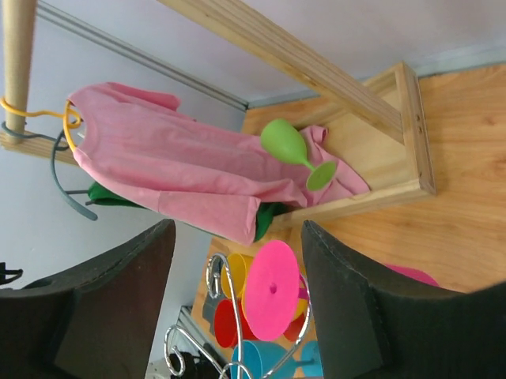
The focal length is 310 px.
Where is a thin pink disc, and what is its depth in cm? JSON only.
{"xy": [271, 294], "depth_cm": 23.8}
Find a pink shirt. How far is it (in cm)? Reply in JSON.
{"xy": [201, 174], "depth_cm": 53.7}
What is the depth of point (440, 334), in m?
0.048
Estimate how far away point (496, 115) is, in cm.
43.6
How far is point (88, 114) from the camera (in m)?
0.556
